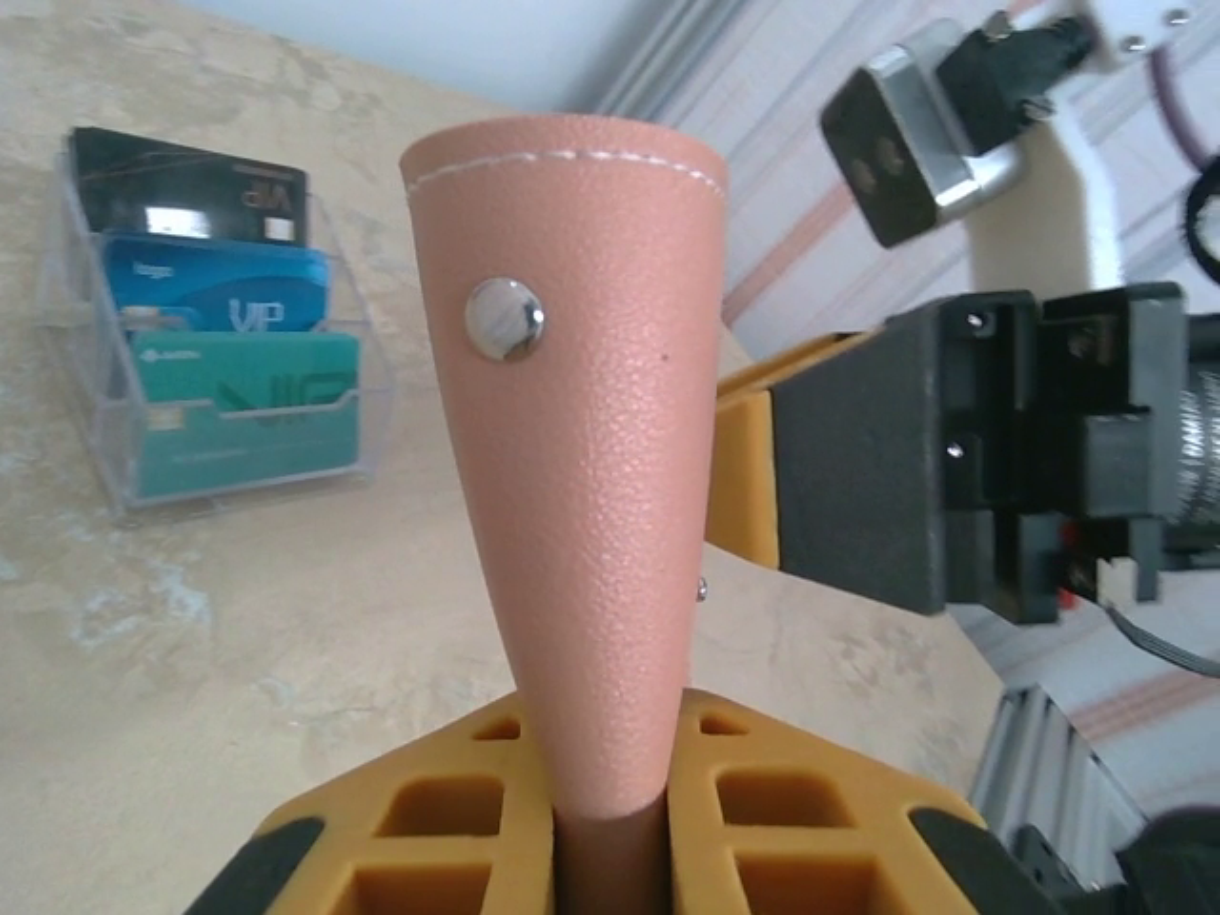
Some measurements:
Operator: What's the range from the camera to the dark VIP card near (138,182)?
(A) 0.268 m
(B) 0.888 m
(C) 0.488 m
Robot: A
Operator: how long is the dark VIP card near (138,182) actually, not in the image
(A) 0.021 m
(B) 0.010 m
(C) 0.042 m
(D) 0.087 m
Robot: D
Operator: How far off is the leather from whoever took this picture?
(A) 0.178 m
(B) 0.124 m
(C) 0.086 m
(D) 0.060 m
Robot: D
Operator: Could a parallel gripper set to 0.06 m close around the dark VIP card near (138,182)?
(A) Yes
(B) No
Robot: A
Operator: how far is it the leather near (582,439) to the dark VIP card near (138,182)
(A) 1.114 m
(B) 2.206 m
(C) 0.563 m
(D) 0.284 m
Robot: D
